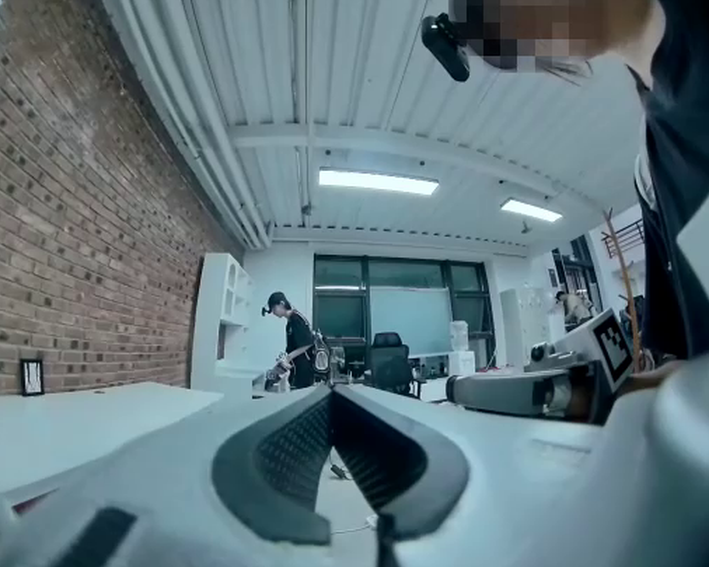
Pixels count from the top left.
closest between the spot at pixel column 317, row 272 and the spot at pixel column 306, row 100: spot at pixel column 306, row 100
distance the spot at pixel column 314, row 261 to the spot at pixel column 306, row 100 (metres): 2.43
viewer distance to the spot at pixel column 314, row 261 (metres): 3.53
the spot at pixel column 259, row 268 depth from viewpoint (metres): 3.04
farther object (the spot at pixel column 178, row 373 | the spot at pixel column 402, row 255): spot at pixel column 402, row 255
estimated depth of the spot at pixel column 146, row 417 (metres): 0.51
